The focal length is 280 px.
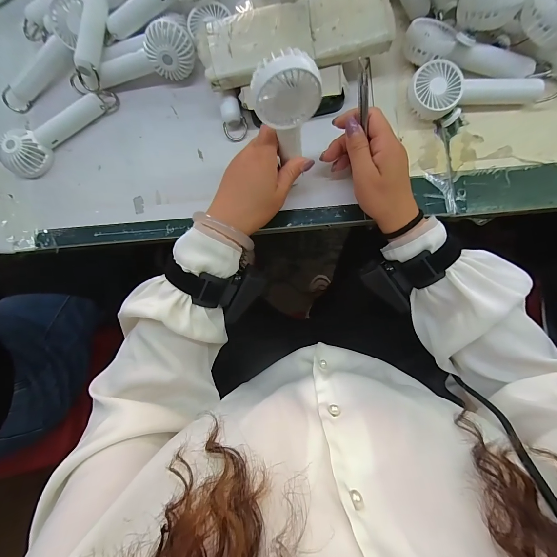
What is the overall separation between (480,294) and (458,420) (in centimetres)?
12.6

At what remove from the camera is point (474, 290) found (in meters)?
0.27

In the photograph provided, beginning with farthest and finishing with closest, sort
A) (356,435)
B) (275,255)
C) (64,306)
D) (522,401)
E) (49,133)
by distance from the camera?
1. (275,255)
2. (64,306)
3. (49,133)
4. (522,401)
5. (356,435)

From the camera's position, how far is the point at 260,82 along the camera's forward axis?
0.719 ft

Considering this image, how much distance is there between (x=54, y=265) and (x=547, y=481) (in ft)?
2.42

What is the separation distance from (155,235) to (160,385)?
0.625ft

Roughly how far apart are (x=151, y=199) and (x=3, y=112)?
246 millimetres

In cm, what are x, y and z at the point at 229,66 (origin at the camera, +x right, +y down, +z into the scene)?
(-5.5, -23.9, 31.9)

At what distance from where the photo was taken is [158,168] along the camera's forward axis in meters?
0.37

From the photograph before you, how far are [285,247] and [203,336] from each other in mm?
780

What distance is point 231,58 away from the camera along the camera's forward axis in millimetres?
319

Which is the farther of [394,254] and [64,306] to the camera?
[64,306]

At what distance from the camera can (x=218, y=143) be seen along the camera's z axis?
1.208 feet

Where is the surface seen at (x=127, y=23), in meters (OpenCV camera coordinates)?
(-0.191, -0.322, 0.358)

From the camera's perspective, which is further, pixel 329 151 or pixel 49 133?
pixel 49 133

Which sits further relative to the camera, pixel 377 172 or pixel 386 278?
pixel 386 278

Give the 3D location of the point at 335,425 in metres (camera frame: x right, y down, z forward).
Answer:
(0.046, 0.118, 0.228)

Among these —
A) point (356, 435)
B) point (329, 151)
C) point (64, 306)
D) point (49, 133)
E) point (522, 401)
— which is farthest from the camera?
point (64, 306)

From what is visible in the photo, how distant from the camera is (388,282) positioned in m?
0.33

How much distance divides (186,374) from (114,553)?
0.15 m

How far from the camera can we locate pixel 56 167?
384 millimetres

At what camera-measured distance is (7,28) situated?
413 mm

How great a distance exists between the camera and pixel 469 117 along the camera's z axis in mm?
341
